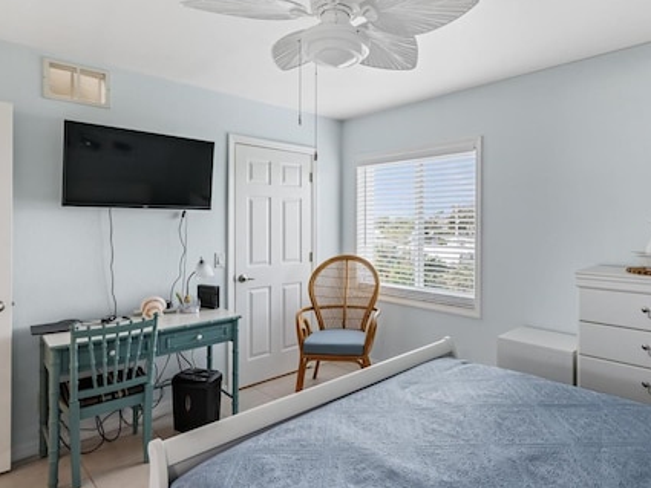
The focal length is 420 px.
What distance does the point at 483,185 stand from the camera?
320cm

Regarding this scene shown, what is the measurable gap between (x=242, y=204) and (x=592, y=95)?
2821 millimetres

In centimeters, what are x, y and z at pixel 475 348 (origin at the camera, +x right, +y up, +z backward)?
(123, -85, -331)

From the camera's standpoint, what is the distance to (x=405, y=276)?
12.9ft

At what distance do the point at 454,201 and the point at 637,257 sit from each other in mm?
1476

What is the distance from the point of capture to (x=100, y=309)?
3180mm

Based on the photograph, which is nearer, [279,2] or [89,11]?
[279,2]

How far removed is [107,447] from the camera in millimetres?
3007

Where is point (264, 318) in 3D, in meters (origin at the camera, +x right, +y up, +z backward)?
(-0.52, -0.67, -3.94)

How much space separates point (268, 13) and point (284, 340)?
9.97 feet

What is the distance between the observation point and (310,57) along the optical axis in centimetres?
169

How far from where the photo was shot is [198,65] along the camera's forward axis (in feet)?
9.94

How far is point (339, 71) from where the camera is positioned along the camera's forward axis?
295cm

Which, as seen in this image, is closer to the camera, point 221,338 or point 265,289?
point 221,338

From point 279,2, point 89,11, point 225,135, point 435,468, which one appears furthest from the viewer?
point 225,135

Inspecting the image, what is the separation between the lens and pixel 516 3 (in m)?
1.95

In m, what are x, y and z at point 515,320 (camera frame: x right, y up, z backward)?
(1.44, -0.58, -3.02)

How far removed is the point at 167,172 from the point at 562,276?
9.53 feet

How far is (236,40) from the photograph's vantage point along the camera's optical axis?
2.60m

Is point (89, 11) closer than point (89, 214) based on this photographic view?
Yes

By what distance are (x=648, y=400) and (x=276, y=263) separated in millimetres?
2987

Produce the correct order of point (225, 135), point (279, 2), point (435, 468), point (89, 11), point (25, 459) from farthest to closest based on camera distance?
1. point (225, 135)
2. point (25, 459)
3. point (89, 11)
4. point (279, 2)
5. point (435, 468)

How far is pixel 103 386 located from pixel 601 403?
2.57 m
